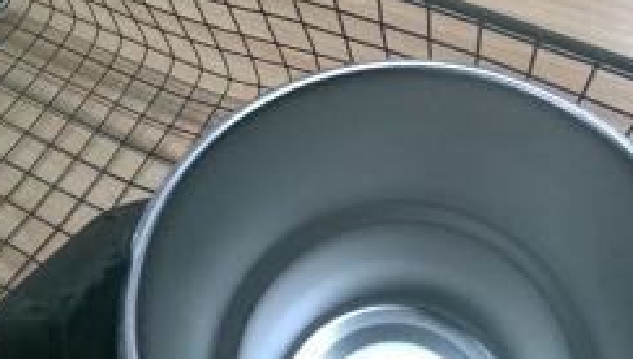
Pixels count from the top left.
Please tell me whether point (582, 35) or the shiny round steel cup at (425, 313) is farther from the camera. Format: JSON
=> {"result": "point (582, 35)"}
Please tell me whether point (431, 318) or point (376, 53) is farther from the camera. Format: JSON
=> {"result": "point (376, 53)"}
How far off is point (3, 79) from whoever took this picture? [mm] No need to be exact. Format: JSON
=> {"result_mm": 241}
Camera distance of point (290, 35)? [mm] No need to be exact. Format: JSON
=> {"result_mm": 233}
